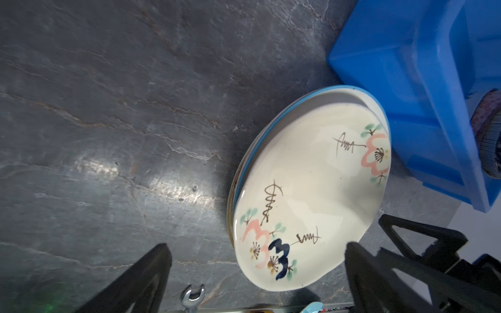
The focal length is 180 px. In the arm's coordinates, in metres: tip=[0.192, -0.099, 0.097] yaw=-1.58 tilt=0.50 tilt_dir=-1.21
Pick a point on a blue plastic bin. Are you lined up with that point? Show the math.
Blue plastic bin: pixel (418, 51)
Spot straight below the gripper: (210, 184)
Offset right in the image: about 0.110 m
Offset up in the image: about 0.101 m
Image right, in the arm's axes = (cos(yaw), sin(yaw)) = (cos(-1.58), sin(-1.58)) = (-0.009, -1.000)
Image up, in the arm's axes = (-sin(yaw), cos(yaw)) = (1.000, -0.009)
Move = offset right * image right + offset up * image up = 0.110 * (-0.009, -1.000) + 0.101 * (1.000, -0.009) = (0.100, -0.111) m
Goal = tip + move = (0.192, -0.099) + (0.100, -0.111) = (0.292, -0.210) m
Distance to move = sqrt(0.100^2 + (-0.111)^2) = 0.149 m
Lined up (within 0.02 m)? 0.149 >= 0.02, so no
